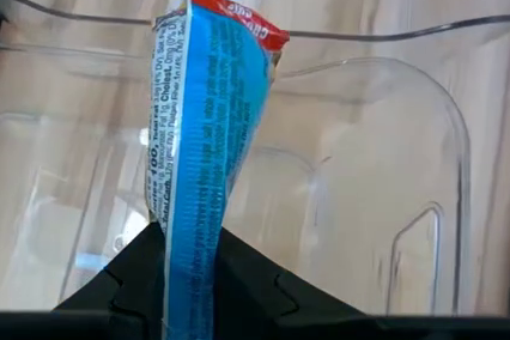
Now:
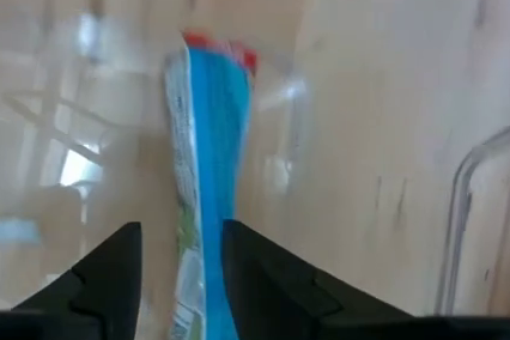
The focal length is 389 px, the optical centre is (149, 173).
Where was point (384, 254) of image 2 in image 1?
[385, 308]
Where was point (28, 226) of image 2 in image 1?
hidden
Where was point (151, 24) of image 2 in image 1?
hidden
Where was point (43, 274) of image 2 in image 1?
hidden
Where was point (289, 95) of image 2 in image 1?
[312, 189]
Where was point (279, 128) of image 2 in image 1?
[305, 212]
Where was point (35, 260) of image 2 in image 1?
hidden
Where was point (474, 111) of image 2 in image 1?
[450, 207]
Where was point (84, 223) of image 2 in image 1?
hidden
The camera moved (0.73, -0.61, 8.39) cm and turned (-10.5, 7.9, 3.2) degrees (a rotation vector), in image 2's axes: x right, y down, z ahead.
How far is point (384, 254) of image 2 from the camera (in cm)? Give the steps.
Match in image 1: (385, 308)
Lens distortion: small
Corrected for the turn = (385, 308) rotated by (10.5, -7.9, -3.2) degrees = (314, 215)
Shift in x = 314 - 384 = -70 px
Pixels from centre = 314 - 149 = 165 px
Depth = (focal length × move right - pixels from centre × move ahead) / shift = (389 × 0.73 - 165 × 8.39) / (-70) = (283.97 - 1384.35) / (-70) = -1100.38 / (-70) = 15.7 cm
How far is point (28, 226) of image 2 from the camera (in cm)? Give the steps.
Match in image 1: hidden, so can't triangulate
Estimated depth ≈ 15.9 cm
